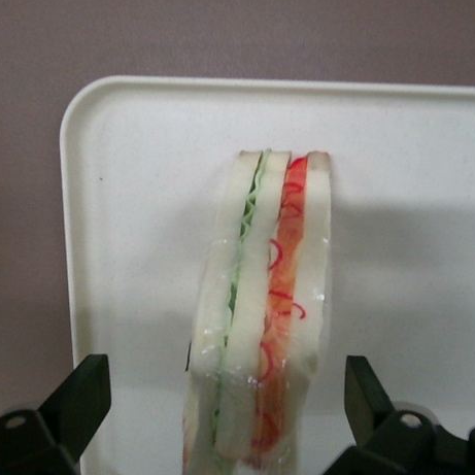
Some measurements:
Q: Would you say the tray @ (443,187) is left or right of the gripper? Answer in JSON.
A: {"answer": "right"}
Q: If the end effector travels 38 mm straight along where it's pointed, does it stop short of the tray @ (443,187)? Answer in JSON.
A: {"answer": true}
